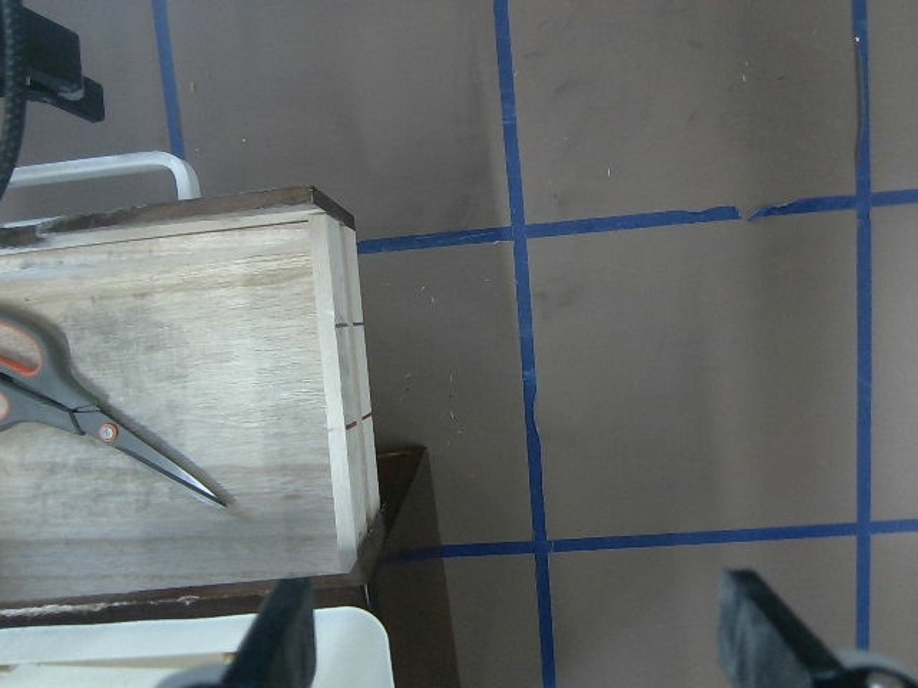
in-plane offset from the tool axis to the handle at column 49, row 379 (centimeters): left 25.3; up 1.6
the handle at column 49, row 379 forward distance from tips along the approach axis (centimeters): 22.4
